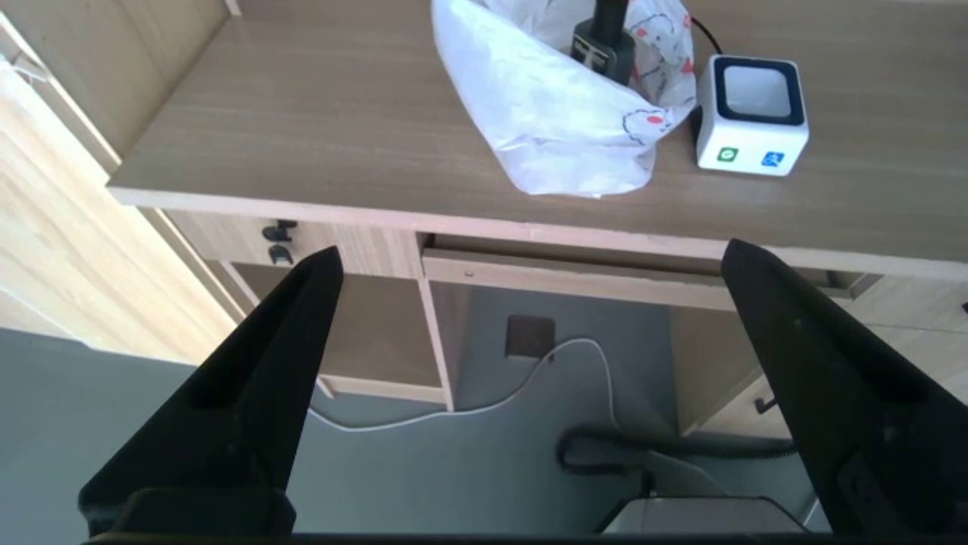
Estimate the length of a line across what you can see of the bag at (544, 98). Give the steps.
True size ≈ 22.8 cm
Edges: (460, 98), (694, 98)
Size in the image = 694 - 460 = 234 px
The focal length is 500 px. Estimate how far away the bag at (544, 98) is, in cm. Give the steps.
Depth = focal length × true size / size in the image = 500 × 22.8 / 234 = 48.7 cm
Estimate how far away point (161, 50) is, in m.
0.60
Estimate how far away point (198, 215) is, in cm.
56.0
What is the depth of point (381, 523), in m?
0.99
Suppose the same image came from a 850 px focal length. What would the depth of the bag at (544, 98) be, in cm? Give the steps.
Depth = focal length × true size / size in the image = 850 × 22.8 / 234 = 82.8 cm
